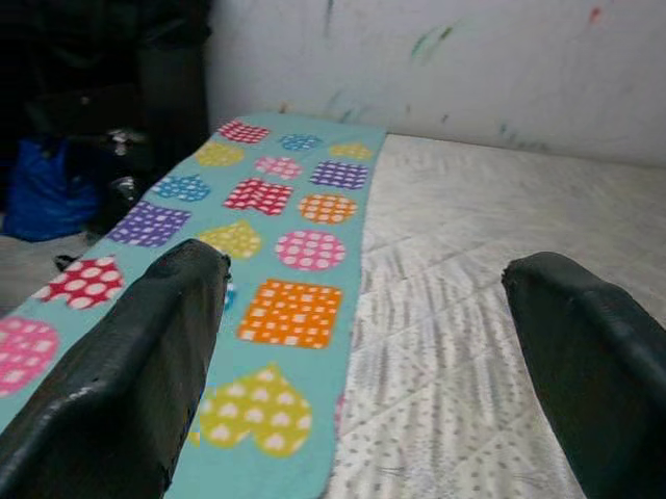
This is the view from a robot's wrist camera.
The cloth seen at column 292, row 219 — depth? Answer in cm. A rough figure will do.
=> 90
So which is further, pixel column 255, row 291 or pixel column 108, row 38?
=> pixel column 108, row 38
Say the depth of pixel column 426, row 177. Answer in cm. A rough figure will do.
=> 114
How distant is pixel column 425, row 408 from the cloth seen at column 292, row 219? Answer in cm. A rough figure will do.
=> 49
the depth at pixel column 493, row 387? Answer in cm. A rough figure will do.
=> 57
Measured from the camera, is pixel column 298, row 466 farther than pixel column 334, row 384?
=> No
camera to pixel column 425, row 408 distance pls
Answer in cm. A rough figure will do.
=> 53
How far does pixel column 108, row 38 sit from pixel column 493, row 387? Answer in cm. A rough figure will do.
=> 112
